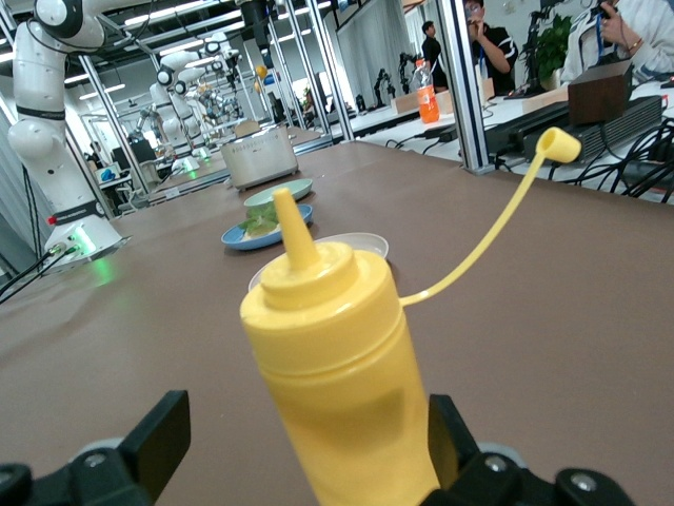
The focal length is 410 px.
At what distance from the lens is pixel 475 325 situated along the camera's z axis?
1.232ft

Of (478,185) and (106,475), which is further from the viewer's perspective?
(478,185)

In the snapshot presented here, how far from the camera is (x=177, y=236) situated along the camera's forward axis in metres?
1.102

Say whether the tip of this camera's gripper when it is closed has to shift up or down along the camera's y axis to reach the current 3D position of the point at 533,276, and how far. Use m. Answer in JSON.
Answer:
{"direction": "up", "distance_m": 0.037}

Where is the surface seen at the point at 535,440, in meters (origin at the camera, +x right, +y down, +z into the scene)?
(0.122, 0.116, 0.252)

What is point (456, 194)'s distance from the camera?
0.741 meters

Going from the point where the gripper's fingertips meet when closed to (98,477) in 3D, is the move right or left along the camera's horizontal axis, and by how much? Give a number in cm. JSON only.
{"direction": "left", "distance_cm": 4.8}

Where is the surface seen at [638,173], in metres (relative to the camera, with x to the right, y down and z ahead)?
(0.408, -0.111, 0.551)

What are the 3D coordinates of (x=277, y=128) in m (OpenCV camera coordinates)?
(-0.221, -0.451, 1.450)

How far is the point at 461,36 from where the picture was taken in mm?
752

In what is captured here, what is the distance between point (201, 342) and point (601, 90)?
0.738m

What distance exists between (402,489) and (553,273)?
329mm

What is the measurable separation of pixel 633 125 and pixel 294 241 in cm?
83.5

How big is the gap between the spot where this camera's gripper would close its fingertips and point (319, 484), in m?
0.035

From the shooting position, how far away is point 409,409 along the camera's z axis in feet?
0.506

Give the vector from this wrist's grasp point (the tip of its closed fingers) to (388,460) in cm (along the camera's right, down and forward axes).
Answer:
(2.9, 1.8, -0.9)

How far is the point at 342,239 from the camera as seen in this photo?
25.22 inches

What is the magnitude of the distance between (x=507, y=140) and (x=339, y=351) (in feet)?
2.832

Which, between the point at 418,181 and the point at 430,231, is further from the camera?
the point at 418,181

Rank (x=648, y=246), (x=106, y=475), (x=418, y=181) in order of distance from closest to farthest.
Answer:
1. (x=106, y=475)
2. (x=648, y=246)
3. (x=418, y=181)

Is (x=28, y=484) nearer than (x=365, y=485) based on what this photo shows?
Yes

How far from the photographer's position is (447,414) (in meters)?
0.129

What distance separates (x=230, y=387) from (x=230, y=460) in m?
0.094

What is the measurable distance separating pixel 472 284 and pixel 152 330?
441 millimetres

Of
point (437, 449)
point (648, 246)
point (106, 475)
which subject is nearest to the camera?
point (106, 475)

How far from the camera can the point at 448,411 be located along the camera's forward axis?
0.429ft

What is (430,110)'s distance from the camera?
1.785 meters
